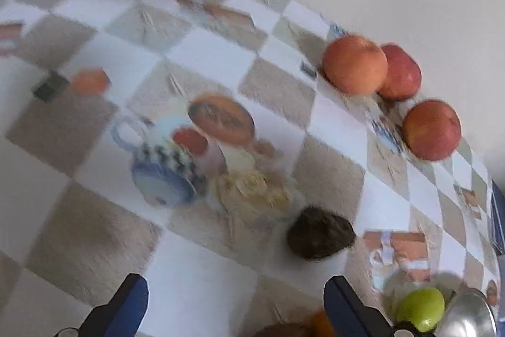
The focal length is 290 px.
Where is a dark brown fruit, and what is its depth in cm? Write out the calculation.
Pixel: (320, 233)
Edges: (311, 260), (330, 212)
Size in the image = √((330 − 311)² + (260 − 212)²) = 52 px
Real size ≈ 3.3 cm
Depth = focal length × real size ÷ size in the image = 290 × 3.3 ÷ 52 = 18.4 cm
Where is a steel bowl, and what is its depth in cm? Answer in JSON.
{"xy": [462, 312], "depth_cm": 23.1}
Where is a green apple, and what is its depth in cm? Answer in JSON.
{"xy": [423, 306], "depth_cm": 18.1}
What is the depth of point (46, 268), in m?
0.131
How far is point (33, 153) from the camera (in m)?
0.149
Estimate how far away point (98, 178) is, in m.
0.161
